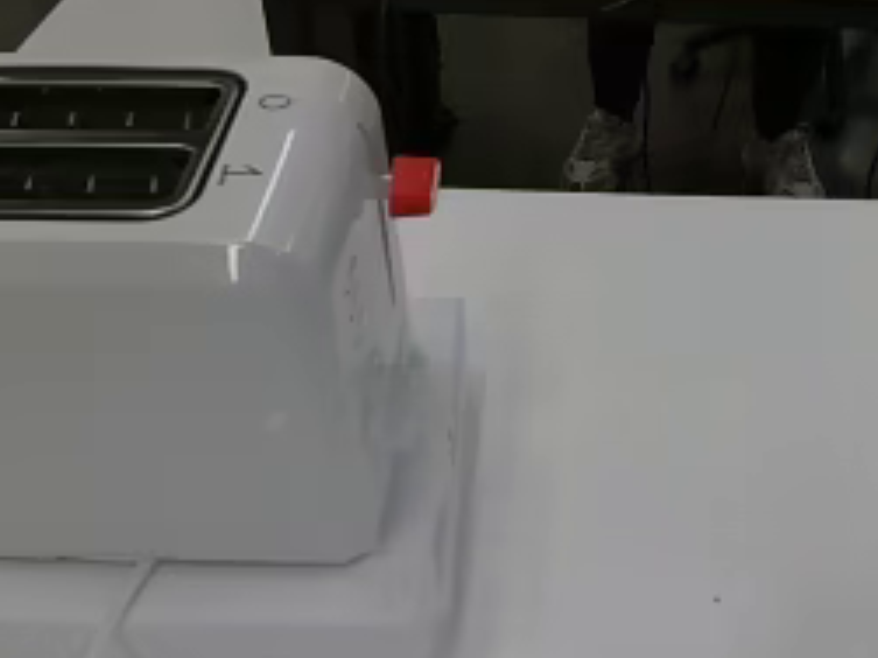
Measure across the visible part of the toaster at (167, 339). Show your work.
Actual size ~ 21.7 cm
Edge pixels: (167, 68), (167, 558)
Size in pixels = 558 - 68 = 490 px
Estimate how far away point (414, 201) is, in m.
0.464
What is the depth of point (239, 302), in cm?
38.6
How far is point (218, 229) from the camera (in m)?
0.382
